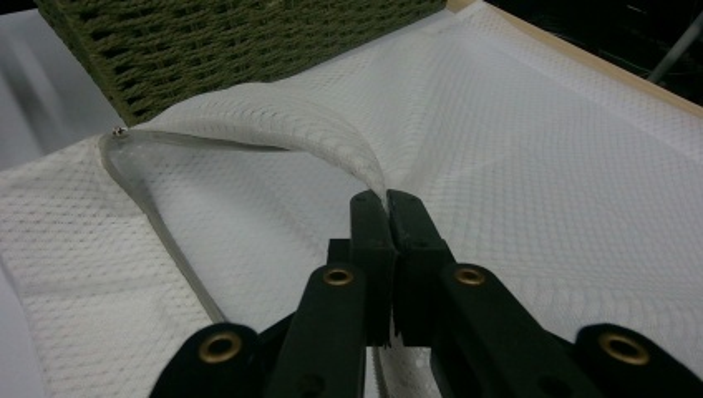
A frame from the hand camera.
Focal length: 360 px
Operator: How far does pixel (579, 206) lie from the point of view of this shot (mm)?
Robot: 254
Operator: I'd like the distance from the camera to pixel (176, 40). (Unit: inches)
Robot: 9.8
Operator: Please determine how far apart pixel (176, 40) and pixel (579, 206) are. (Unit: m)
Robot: 0.306
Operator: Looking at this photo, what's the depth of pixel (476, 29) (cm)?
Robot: 39.9
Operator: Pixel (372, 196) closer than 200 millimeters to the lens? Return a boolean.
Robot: True
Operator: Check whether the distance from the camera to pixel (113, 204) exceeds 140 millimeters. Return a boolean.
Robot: True
